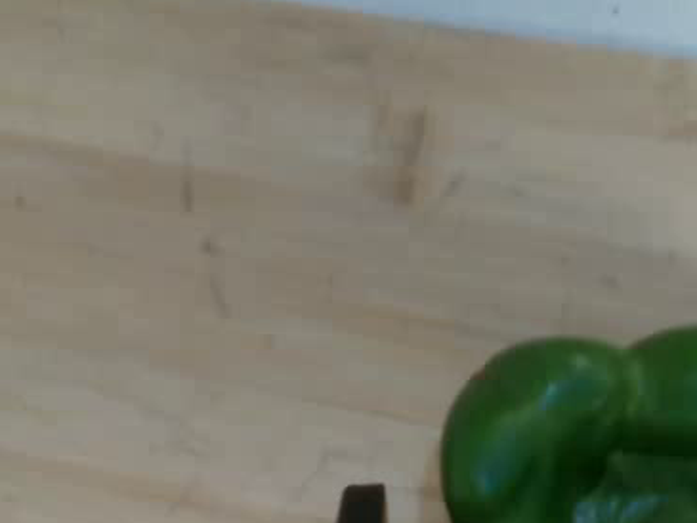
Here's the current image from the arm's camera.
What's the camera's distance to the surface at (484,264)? Approximately 10.4 inches.
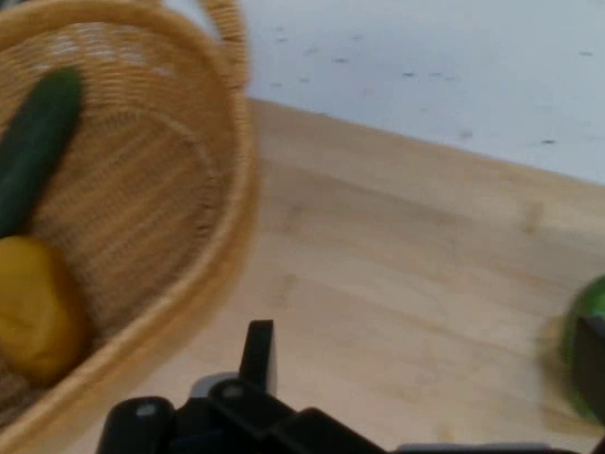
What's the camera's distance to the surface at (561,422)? Approximately 13.8 inches.
